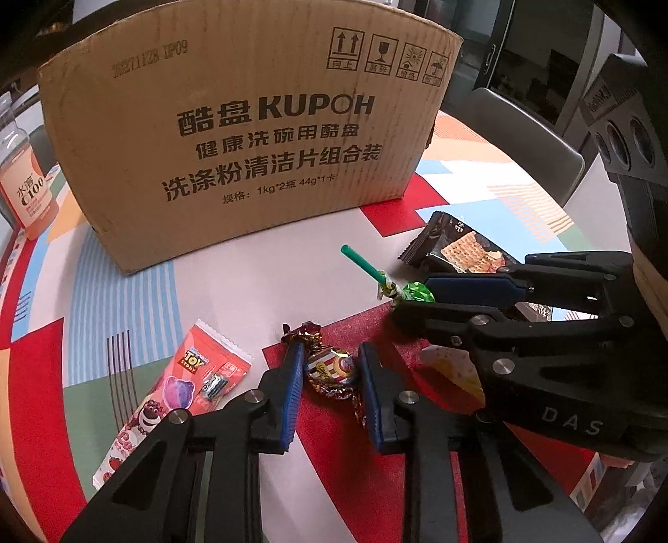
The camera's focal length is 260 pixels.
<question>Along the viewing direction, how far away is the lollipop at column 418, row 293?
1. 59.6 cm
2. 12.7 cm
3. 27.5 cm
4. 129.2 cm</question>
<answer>2. 12.7 cm</answer>
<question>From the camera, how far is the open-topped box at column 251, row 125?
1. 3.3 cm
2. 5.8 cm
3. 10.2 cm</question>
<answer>3. 10.2 cm</answer>
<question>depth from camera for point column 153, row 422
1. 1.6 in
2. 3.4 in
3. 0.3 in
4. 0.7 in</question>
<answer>2. 3.4 in</answer>
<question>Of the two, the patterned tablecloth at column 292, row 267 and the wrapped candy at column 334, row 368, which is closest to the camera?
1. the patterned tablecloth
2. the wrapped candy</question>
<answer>2. the wrapped candy</answer>
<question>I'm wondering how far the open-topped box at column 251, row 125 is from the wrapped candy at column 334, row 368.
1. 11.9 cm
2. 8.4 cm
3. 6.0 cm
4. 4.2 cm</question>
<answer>1. 11.9 cm</answer>
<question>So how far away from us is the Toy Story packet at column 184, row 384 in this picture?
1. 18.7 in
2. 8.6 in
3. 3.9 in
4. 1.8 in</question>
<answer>3. 3.9 in</answer>
